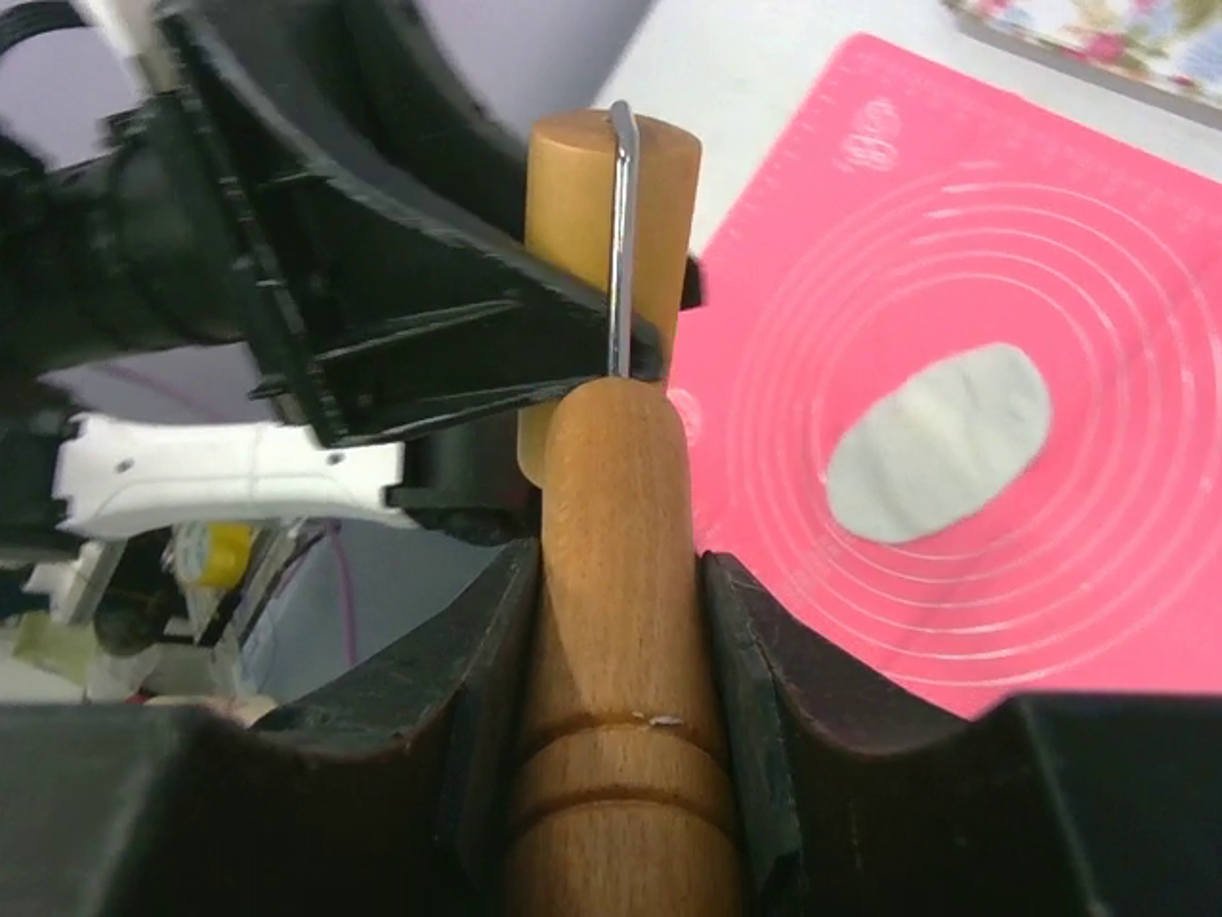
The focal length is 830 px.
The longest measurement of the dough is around 12 centimetres.
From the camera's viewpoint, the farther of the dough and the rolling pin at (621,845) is the dough.
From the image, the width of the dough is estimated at 8 centimetres.
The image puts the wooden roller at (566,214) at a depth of 18 centimetres.
